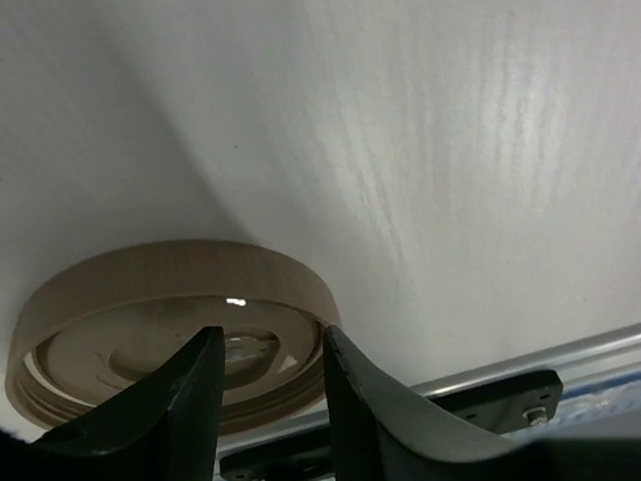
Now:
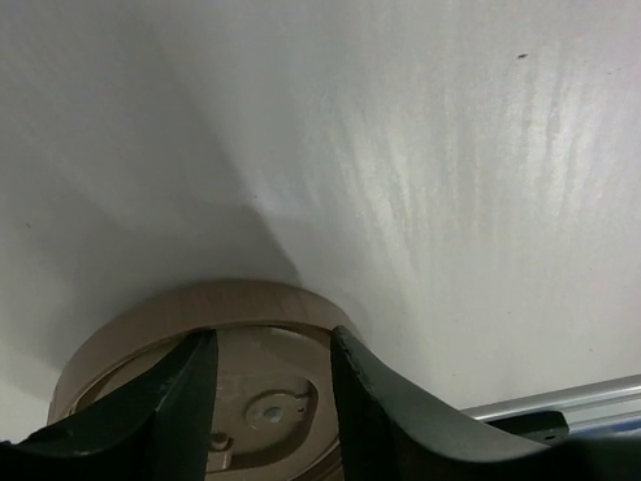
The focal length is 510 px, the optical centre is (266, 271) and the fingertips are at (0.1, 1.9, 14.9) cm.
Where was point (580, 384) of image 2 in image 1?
[576, 338]
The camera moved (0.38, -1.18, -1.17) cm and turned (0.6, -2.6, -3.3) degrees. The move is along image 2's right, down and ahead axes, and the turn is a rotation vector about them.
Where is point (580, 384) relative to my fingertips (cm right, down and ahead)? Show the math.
In image 1: (576, 338)
Lens distortion: small
Corrected for the turn = (576, 338) rotated by (-0.6, 2.6, 3.3) degrees = (604, 364)
Shift in x = 604 - 580 = 24 px
Pixels from centre = 604 - 266 = 338 px
Depth = (focal length × move right - pixels from centre × move ahead) / shift = (510 × 0.38 - 338 × (-1.17)) / 24 = (193.8 - (-395.46)) / 24 = 589.26 / 24 = 24.6 cm
Right of the camera ≈ 15.4 cm
Down from the camera ≈ 5.5 cm
From the fingertips = (right, down, depth) - fingertips = (15.4, 5.5, 24.6) - (0.1, 1.9, 14.9) = (15.3, 3.6, 9.7) cm
Between the fingers? no
